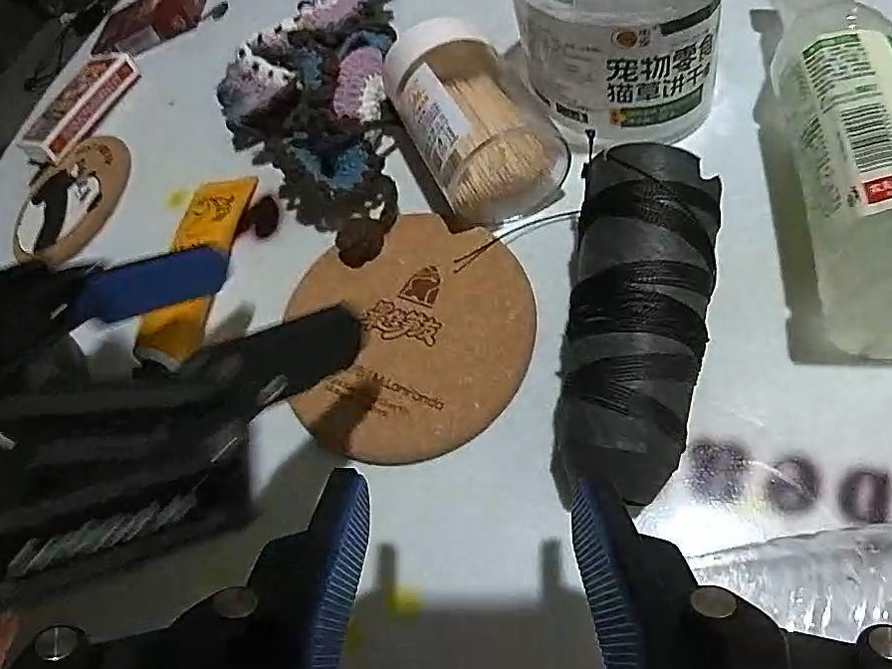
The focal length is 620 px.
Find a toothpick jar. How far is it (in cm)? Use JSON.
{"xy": [468, 120], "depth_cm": 20.1}
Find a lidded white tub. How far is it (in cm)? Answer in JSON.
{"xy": [612, 16], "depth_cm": 17.9}
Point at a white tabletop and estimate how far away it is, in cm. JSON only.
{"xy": [816, 404], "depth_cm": 18.1}
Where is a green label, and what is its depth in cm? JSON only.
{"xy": [876, 175], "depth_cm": 14.9}
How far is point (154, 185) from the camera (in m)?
0.296
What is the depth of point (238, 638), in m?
0.069
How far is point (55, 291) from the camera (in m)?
0.153
